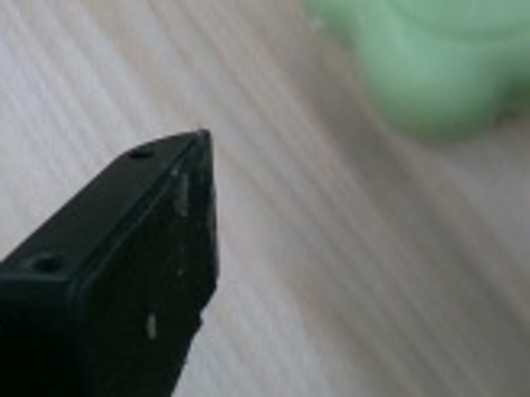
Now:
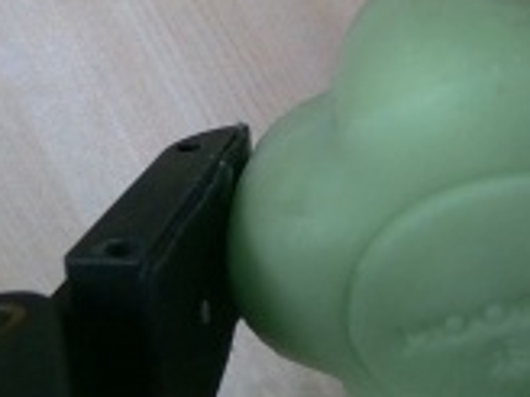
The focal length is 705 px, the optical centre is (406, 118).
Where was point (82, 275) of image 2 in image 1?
on the gripper
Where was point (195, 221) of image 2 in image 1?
on the gripper
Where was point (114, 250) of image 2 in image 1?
on the gripper
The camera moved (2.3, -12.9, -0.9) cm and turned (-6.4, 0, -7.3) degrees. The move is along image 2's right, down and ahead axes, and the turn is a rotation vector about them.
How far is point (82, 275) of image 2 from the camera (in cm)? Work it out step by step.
Match in image 1: it moves with the camera, so can't triangulate
Depth ≈ 6.5 cm
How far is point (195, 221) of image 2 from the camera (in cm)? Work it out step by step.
Match in image 1: it moves with the camera, so can't triangulate
Depth ≈ 7.5 cm
